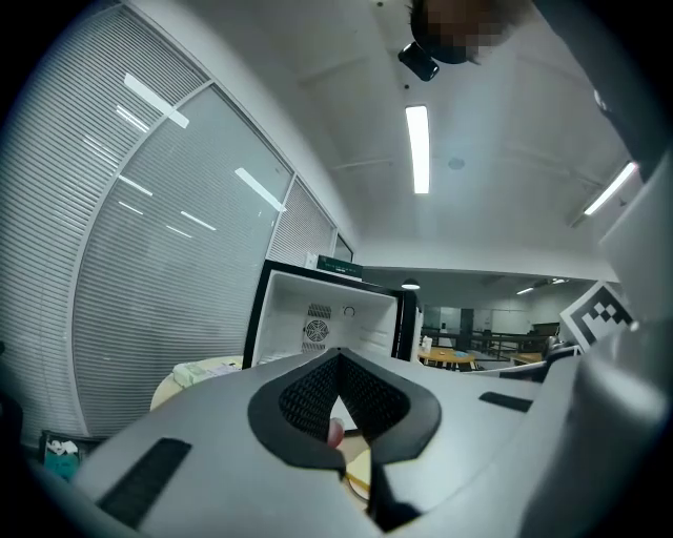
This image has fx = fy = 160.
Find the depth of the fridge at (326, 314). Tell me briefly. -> Roughly 60 cm.
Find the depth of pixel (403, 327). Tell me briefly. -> Roughly 43 cm.
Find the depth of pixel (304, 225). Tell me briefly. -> Roughly 170 cm.
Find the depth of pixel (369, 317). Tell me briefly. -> Roughly 58 cm.
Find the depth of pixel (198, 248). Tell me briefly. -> Roughly 77 cm.
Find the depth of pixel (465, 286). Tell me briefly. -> Roughly 331 cm.
